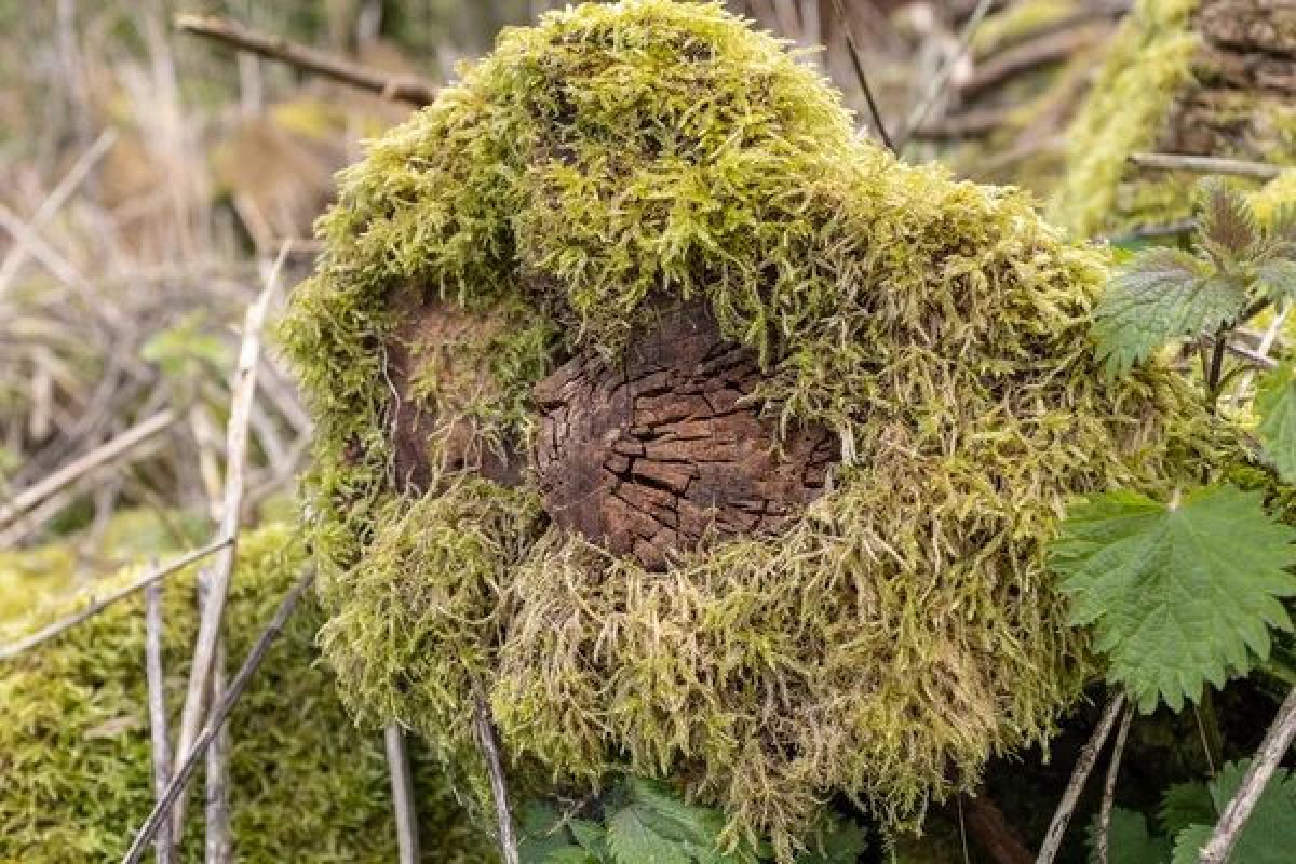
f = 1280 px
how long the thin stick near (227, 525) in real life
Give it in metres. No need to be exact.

0.24m.

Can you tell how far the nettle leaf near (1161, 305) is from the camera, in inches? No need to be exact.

15in.

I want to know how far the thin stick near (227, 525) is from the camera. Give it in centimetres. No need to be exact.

53cm.

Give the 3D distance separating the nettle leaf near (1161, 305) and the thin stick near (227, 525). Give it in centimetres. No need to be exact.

36cm.

